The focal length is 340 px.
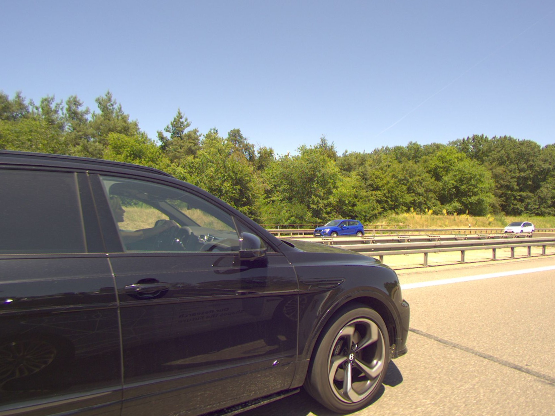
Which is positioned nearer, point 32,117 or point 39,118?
point 39,118

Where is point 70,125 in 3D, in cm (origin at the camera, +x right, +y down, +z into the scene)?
(-2633, -1010, 4239)

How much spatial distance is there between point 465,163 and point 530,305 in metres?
73.9

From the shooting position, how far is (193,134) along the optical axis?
1807 inches

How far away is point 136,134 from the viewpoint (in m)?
39.7

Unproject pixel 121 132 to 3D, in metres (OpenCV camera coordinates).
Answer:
(-18.06, -8.30, 38.66)

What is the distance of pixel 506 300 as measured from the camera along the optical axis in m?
6.12

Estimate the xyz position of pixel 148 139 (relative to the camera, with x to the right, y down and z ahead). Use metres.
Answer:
(-16.00, -8.15, 41.60)

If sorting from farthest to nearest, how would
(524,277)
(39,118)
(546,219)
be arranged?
(546,219) > (39,118) > (524,277)

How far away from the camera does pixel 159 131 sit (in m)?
48.4

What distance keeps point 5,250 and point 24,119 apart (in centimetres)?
4349

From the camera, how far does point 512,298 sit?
6345mm

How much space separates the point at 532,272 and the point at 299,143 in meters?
51.5

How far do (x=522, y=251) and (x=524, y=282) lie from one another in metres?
7.95

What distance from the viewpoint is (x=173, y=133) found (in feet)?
158

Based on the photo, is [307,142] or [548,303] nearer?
[548,303]

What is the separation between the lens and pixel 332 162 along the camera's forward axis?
67.3 meters

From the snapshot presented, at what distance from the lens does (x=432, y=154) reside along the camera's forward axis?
77.9m

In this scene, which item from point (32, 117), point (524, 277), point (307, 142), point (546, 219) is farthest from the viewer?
point (546, 219)

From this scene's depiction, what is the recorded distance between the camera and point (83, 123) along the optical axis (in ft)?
138

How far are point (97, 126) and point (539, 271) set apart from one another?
46720 mm

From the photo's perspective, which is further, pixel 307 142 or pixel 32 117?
pixel 307 142

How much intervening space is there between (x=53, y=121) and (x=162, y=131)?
13345 mm
